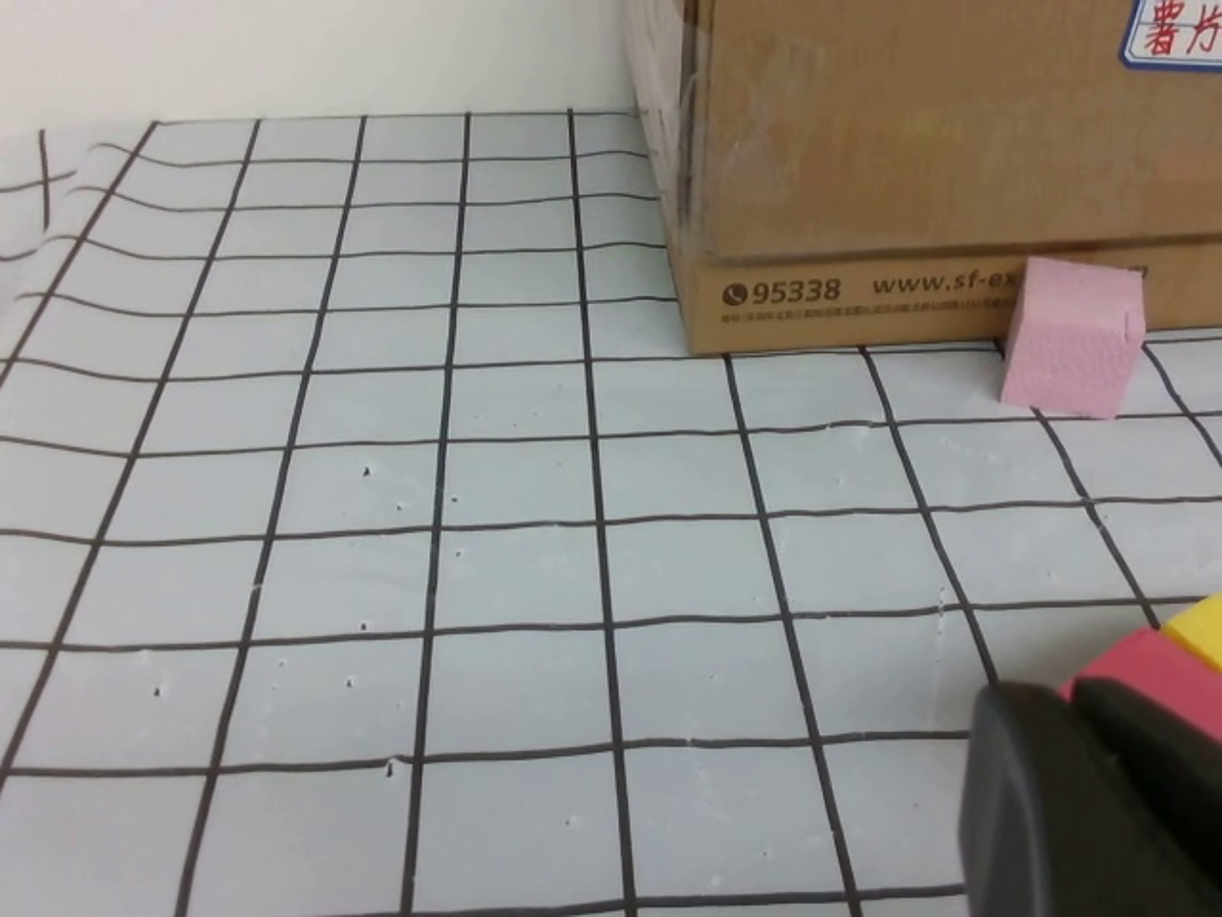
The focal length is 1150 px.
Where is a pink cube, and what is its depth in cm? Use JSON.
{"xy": [1079, 319], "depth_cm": 35.9}
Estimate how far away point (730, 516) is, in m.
0.341
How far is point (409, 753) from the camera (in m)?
0.279
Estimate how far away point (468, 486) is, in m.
0.353
